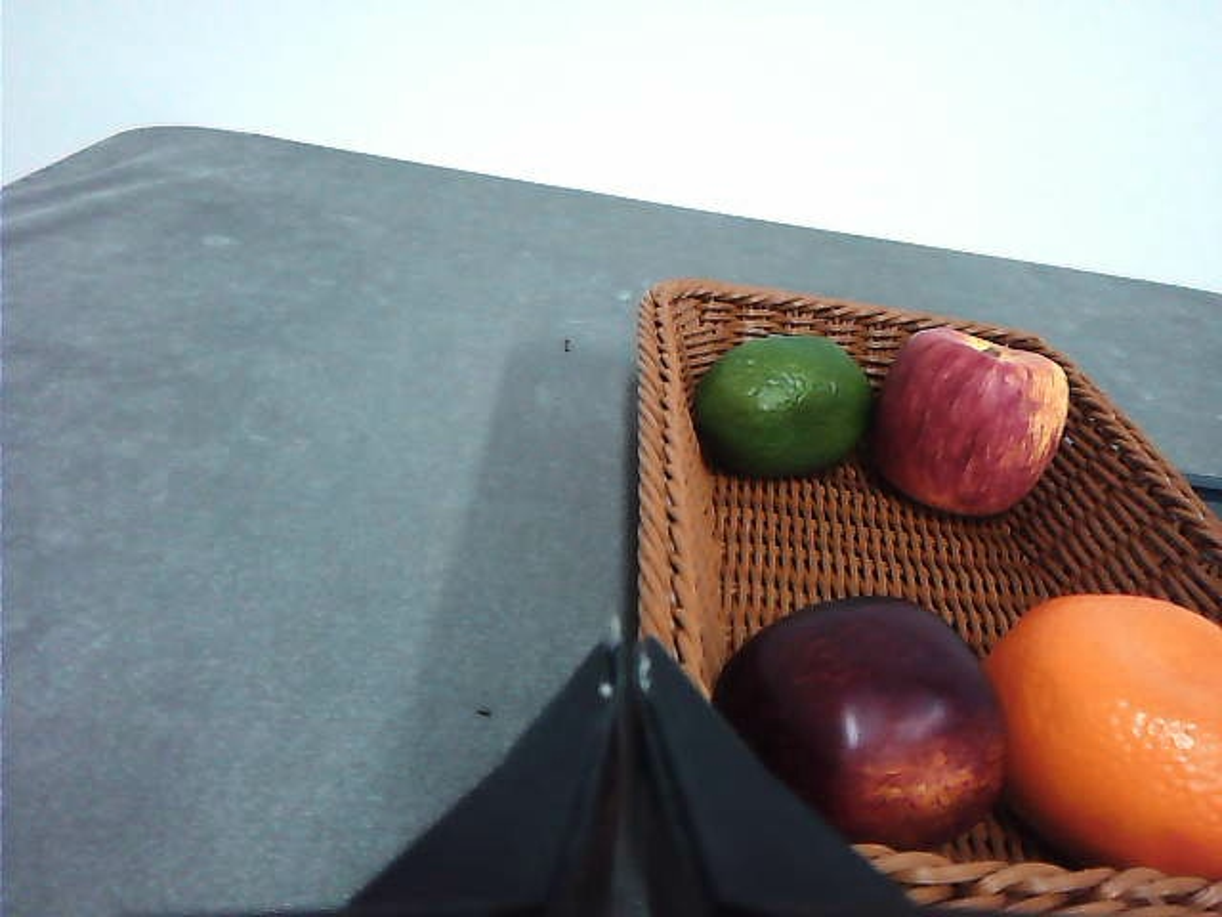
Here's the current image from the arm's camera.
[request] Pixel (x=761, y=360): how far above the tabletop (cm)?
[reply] 6.5 cm
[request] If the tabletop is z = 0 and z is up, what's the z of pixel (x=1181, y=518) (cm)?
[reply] 6.0 cm
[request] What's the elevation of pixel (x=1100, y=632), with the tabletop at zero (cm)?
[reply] 6.9 cm
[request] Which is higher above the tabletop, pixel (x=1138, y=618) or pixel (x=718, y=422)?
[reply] pixel (x=1138, y=618)
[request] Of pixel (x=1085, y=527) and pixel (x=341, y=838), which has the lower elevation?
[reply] pixel (x=341, y=838)
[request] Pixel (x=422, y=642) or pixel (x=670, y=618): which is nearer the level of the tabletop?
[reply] pixel (x=422, y=642)
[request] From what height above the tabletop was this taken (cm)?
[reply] 20.8 cm
